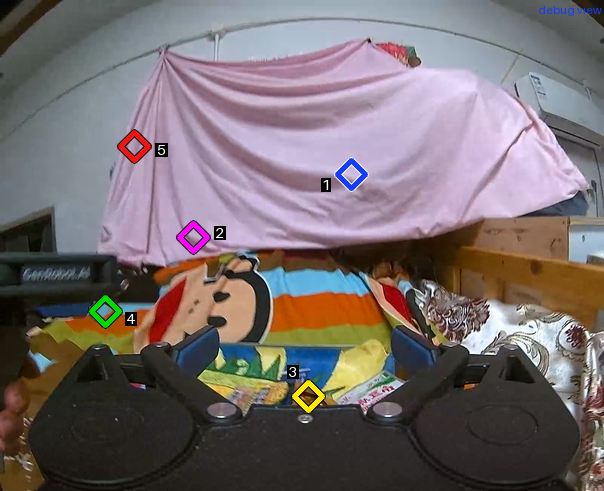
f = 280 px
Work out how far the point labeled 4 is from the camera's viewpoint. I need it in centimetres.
about 61.4 cm
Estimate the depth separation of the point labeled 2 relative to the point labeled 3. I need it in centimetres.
about 46.1 cm
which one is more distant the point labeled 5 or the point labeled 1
the point labeled 5
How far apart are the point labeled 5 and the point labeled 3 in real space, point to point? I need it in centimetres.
about 105.3 cm
